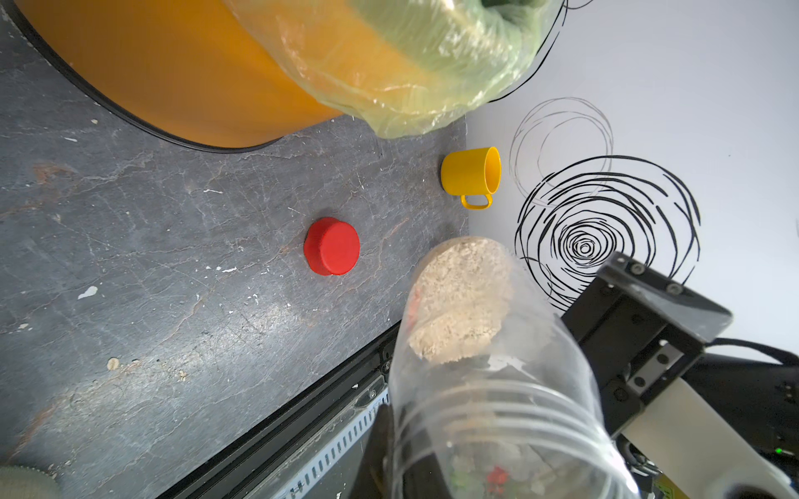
Operator: If this picture were rotated 180 degrees, would the yellow cup at (470, 169) end up to the right or left of the red cap at (331, 248)?
A: left B: right
Robot: A: left
Operator: Does the red cap at (331, 248) fail to be farther from the lens than the yellow cup at (470, 169)?
A: no B: yes
Robot: B: yes
Operator: When swapping the red cap at (331, 248) and the yellow cup at (470, 169), which object travels toward the right of the frame: the red cap at (331, 248) or the yellow cup at (470, 169)?
A: the yellow cup B: the red cap
Robot: B: the red cap
